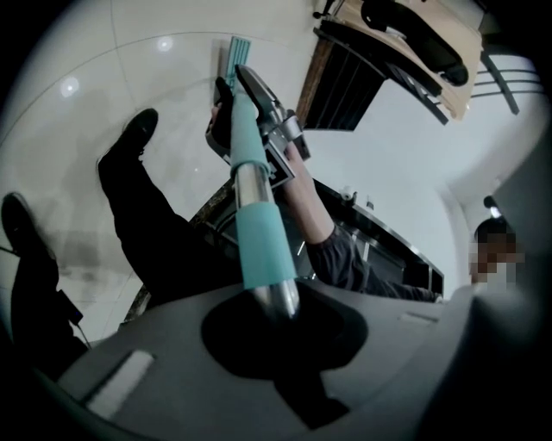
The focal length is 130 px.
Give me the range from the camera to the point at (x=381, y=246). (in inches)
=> 47.1 inches.
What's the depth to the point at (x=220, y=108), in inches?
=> 5.9 inches from the camera.
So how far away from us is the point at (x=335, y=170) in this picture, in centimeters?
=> Looks like 126.9 centimeters.
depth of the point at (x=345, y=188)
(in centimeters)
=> 100.7 centimeters or so.
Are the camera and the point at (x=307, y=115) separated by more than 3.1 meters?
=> no
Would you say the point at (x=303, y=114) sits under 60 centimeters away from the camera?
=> no
